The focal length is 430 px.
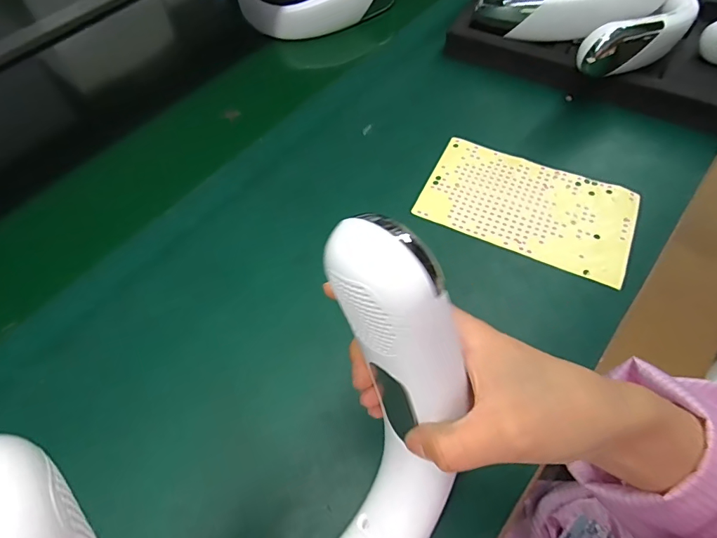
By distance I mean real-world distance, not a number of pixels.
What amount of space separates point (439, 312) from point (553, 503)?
37.2 centimetres

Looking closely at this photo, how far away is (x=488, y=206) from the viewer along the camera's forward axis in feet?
1.389

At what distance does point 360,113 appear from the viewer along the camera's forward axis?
0.505 m

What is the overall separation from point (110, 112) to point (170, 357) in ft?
5.523

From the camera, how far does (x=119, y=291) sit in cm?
38.7

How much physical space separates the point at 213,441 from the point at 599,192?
41.0 centimetres

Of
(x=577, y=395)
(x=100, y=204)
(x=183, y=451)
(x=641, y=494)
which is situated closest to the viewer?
(x=577, y=395)

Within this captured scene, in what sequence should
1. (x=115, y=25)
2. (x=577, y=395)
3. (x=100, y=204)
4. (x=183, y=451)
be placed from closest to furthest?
(x=577, y=395) < (x=183, y=451) < (x=100, y=204) < (x=115, y=25)

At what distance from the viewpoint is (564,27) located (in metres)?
0.488

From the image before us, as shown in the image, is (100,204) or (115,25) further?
(115,25)

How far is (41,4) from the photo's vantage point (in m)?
1.295

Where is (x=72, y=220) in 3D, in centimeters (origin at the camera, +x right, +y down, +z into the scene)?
(-32.2, -5.4, 47.3)

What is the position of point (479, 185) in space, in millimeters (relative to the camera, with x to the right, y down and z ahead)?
(119, -84, 437)

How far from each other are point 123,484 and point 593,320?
37.3cm

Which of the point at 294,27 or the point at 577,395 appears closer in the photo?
the point at 577,395

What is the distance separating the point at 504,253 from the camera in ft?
1.294

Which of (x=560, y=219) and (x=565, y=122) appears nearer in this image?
(x=560, y=219)

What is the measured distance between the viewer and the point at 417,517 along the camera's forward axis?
0.810 feet

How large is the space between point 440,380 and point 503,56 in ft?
1.517

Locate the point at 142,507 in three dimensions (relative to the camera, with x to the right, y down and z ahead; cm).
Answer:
(-14.4, 15.8, 28.4)

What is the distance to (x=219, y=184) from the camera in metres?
0.430

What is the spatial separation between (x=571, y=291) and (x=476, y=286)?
78mm

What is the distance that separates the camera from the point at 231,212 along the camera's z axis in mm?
412
